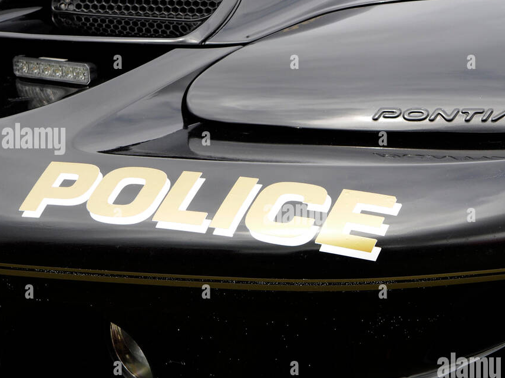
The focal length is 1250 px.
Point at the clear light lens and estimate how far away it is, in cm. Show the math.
Location: (54, 69)
Edges: (13, 65), (93, 74)
Span in pixels = √((93 - 13)² + (74 - 65)²) = 81 px
Real span ≈ 8.8 cm
Distance = focal length × real span / span in pixels = 1250 × 8.8 / 81 = 135.8 cm
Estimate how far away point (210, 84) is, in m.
1.280
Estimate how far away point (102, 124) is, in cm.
125.9
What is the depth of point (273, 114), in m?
1.229
